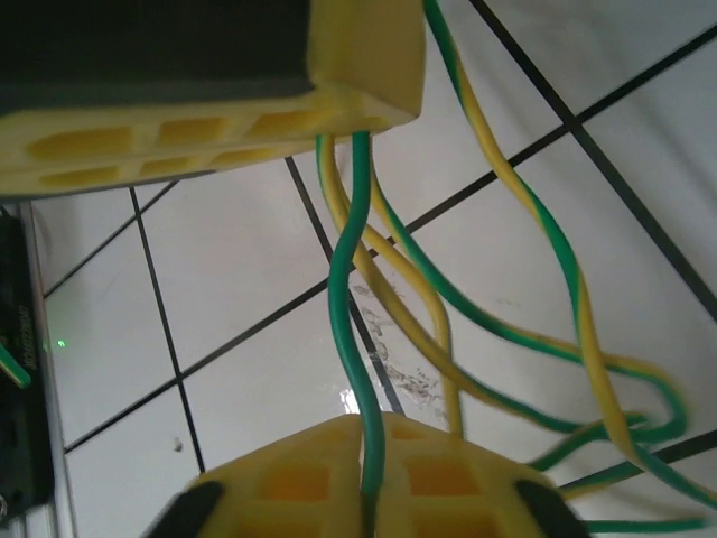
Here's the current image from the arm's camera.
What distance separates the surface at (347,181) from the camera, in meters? ~0.186 m
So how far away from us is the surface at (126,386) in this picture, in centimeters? ~23.2 cm
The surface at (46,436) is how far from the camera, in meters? ~0.255 m
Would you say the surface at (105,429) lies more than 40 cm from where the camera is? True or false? false
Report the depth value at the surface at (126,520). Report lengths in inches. ~8.5 in
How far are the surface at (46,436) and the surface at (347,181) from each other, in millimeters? ~233 mm
